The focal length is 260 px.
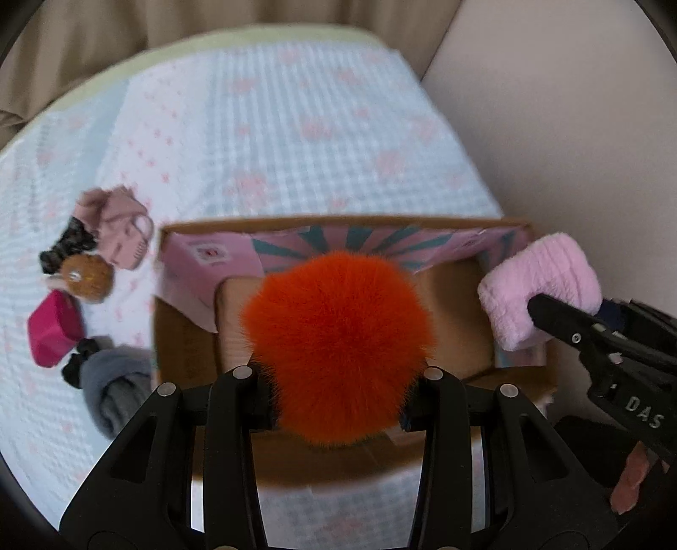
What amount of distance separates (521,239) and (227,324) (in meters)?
0.281

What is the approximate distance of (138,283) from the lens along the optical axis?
197 millimetres

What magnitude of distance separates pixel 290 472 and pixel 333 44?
63.5cm

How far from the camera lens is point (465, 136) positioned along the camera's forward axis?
485 mm

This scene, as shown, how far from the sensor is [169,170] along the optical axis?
239 mm

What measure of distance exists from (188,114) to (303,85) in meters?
0.172

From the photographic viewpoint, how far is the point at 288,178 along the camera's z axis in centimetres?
26.0

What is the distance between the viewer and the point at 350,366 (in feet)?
0.240

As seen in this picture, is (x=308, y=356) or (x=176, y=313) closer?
(x=308, y=356)

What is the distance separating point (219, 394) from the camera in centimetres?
6.4

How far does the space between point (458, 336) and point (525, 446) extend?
8.16 inches

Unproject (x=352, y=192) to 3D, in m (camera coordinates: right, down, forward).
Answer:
(0.015, -0.075, 0.270)

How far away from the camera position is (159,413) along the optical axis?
0.052 meters

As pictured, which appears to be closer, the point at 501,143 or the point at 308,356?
the point at 308,356

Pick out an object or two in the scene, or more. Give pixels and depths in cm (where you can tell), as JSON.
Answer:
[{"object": "checked bedspread", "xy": [296, 127], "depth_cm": 28.7}, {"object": "brown pompom", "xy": [87, 277]}, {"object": "grey fabric roll", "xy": [114, 389]}, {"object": "black scrunchie", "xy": [68, 246]}, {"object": "fluffy orange pompom", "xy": [339, 343], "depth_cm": 7.6}, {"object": "pale pink pouch", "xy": [119, 229], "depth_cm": 20.3}]

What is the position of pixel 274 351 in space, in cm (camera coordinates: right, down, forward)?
(-2.1, 2.8, 7.9)

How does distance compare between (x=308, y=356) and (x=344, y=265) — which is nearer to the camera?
(x=308, y=356)

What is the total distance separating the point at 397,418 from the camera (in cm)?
6.9
